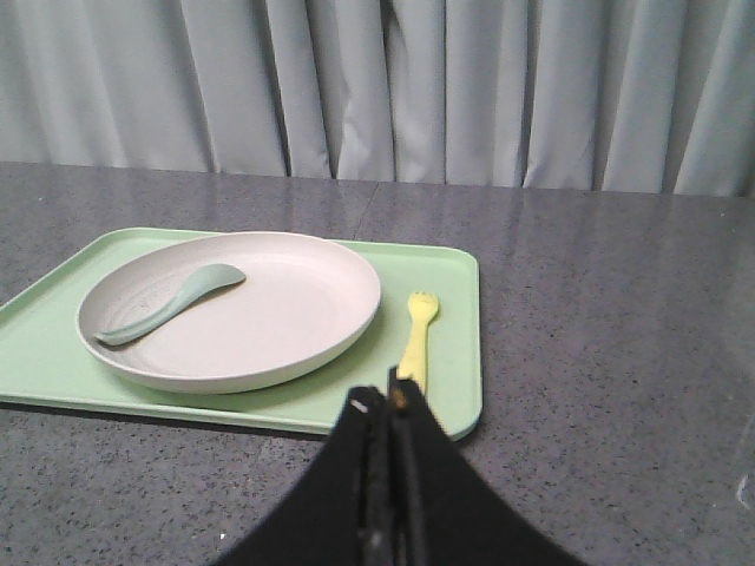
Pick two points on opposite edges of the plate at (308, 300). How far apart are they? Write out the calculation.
Real size ~ 21.3 cm
Opposite edges: (82, 340), (380, 286)
Size in the image = sqrt((380 - 82)**2 + (340 - 286)**2) = 303 px
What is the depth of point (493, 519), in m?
0.069
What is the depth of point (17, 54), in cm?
79.8
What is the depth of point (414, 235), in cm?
62.7
